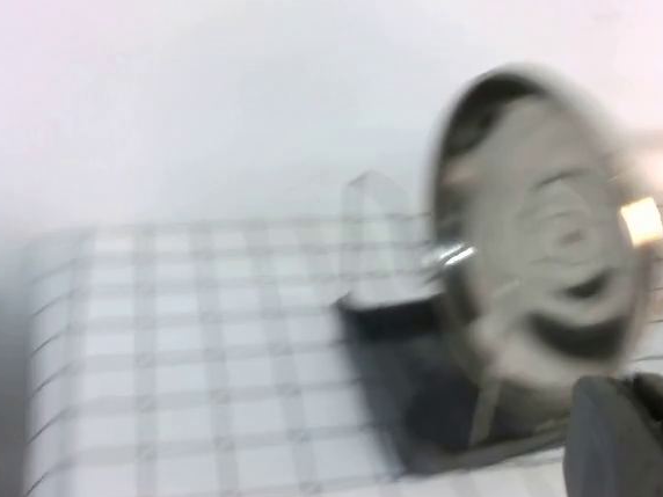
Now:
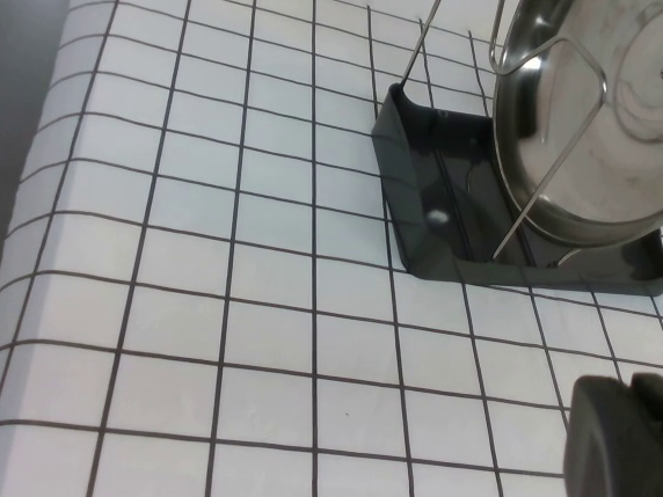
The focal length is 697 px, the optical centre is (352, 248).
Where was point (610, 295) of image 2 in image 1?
hidden
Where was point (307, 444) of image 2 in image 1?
out of view
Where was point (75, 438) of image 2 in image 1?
out of view
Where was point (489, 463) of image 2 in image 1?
out of view
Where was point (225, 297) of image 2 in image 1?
out of view
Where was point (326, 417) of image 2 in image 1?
out of view
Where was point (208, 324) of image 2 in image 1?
out of view
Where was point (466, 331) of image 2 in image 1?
out of view
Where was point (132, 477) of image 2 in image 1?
out of view
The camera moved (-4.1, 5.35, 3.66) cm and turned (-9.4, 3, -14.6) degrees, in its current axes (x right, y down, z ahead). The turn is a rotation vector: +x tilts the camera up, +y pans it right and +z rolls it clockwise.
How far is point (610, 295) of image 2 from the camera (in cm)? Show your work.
Same point in image 1: hidden, so can't triangulate
Estimated depth ≈ 45.4 cm
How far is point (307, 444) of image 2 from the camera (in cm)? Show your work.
Same point in image 1: out of view, so can't triangulate
Estimated depth ≈ 32.7 cm
